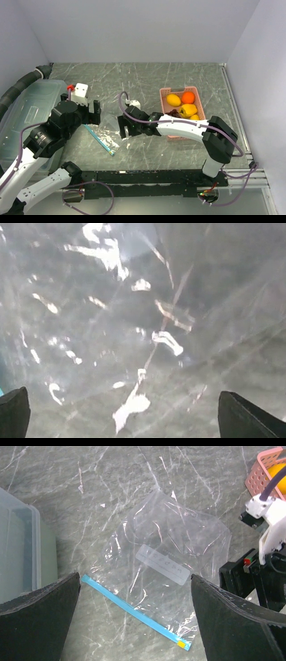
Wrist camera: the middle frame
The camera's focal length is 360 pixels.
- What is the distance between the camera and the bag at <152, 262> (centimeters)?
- The camera is 20.4 centimeters from the bag at <152, 262>.
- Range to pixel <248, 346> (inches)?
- Estimated at 7.8 inches.
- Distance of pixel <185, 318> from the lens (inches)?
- That's 8.1 inches.
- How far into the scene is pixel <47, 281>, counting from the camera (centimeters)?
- The camera is 22.4 centimeters from pixel <47, 281>.
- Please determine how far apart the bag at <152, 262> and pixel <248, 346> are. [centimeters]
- Approximately 7.0 centimeters.
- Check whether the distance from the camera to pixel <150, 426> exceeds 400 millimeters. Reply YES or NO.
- NO.
